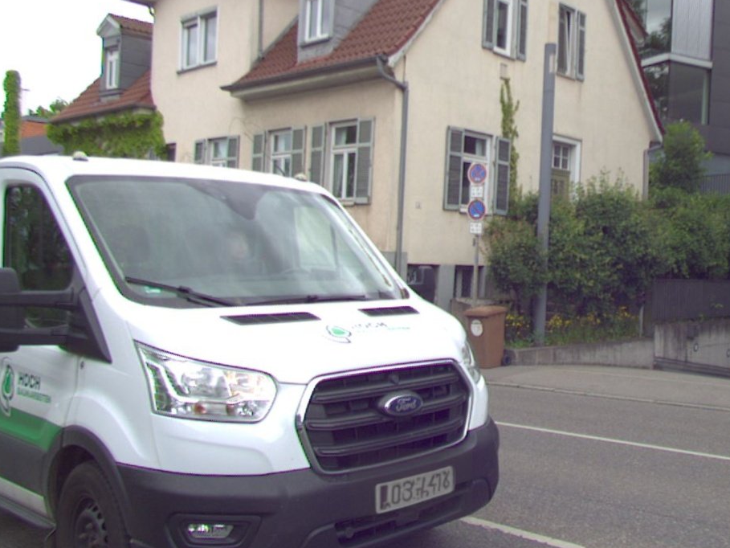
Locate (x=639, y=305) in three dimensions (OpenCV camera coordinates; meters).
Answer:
(6.08, 0.69, 17.09)

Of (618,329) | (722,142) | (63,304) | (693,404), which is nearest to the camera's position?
(63,304)

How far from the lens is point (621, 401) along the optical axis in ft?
35.0

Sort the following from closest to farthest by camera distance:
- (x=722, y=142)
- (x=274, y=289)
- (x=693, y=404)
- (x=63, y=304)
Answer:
1. (x=63, y=304)
2. (x=274, y=289)
3. (x=693, y=404)
4. (x=722, y=142)

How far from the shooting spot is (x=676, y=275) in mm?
19693

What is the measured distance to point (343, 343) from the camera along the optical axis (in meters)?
4.66

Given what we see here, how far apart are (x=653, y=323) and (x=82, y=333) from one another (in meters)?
15.5

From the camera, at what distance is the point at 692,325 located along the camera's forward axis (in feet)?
59.7

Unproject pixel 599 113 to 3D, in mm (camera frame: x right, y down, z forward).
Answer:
(6565, -4376, 21727)

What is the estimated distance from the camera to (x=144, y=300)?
4.60 metres

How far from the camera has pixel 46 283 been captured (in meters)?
4.59

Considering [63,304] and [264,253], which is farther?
[264,253]

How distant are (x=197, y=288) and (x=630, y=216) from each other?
1308cm

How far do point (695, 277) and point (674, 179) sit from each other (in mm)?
7038

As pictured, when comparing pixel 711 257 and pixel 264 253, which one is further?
pixel 711 257

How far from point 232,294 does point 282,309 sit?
1.06 ft

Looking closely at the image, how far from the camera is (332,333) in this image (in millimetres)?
4700

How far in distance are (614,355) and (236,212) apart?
1189cm

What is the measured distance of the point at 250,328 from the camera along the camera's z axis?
441 centimetres

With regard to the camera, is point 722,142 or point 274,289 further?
point 722,142

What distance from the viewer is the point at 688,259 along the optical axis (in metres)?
18.7

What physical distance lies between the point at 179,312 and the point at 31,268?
2.72 feet

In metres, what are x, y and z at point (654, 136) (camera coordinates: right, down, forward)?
(8.85, -4.08, 23.44)
